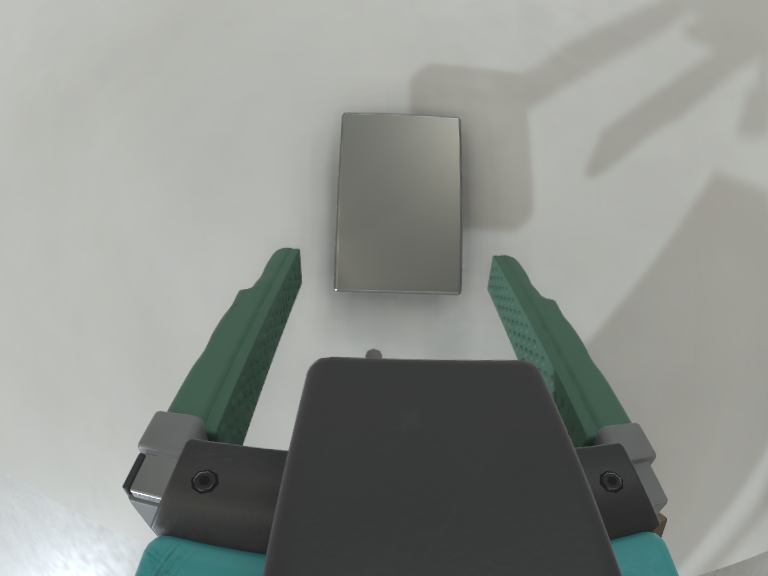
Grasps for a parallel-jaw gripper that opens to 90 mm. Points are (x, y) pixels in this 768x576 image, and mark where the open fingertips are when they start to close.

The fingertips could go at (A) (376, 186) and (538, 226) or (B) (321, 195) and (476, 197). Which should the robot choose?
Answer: B

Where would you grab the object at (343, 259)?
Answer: [[318, 205], [475, 209]]

